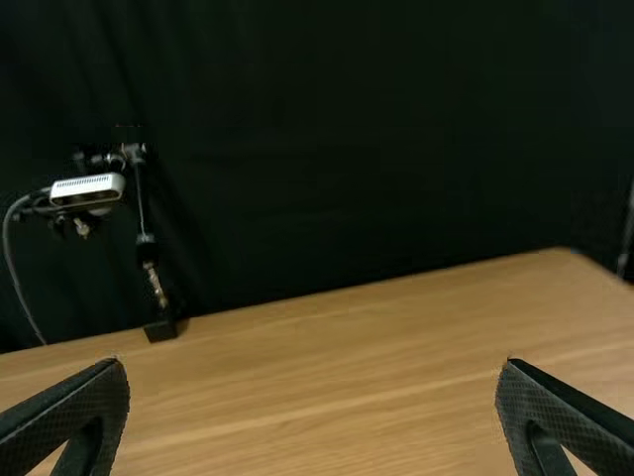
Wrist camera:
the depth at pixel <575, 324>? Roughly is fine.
50 centimeters
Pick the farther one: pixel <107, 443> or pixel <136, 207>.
Pixel <136, 207>
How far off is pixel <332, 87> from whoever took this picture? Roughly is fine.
63 centimeters
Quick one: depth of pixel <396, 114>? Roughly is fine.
65 centimeters
